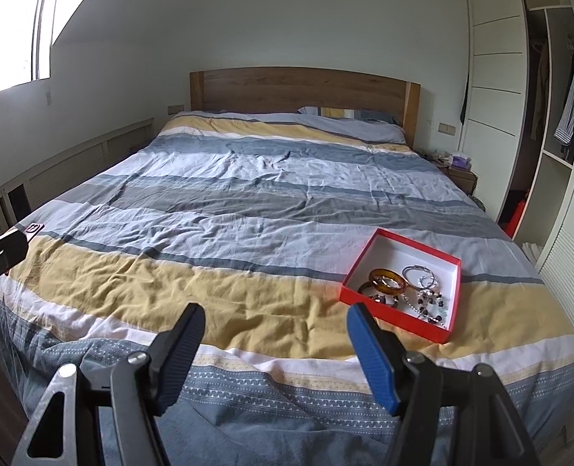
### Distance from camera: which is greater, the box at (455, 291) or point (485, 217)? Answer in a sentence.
My answer is point (485, 217).

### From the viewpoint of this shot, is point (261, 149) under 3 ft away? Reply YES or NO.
NO

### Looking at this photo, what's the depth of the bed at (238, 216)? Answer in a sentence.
The depth is 2.1 ft.

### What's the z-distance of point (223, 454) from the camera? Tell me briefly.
Roughly 0.6 ft from the viewpoint.

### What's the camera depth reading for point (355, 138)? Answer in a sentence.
Its depth is about 5.2 ft.

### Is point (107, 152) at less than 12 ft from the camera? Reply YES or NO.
YES

